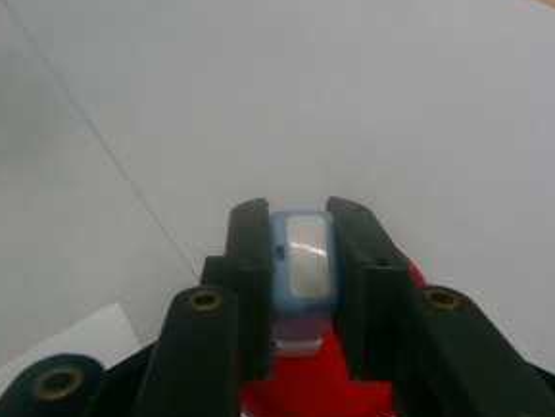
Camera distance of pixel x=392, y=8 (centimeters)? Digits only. 28.1
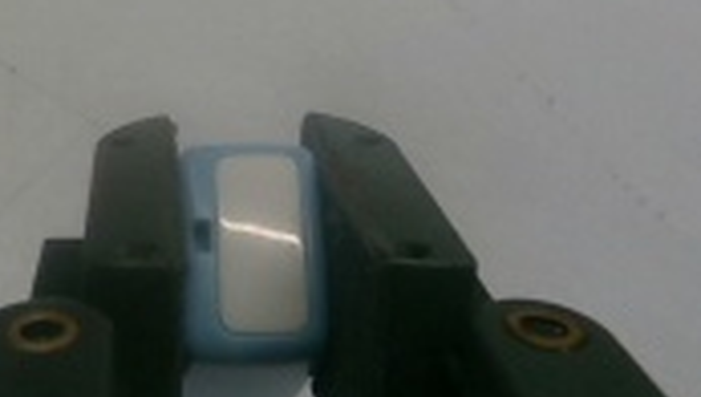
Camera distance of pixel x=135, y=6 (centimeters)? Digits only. 22.3
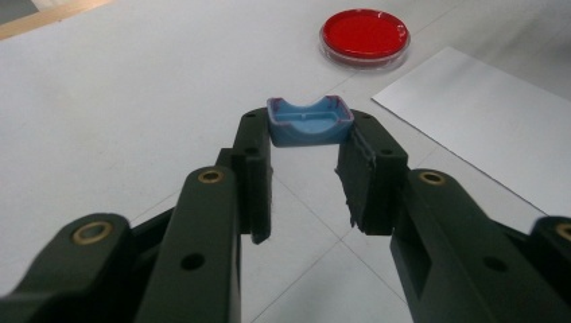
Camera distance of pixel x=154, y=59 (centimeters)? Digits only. 27.2
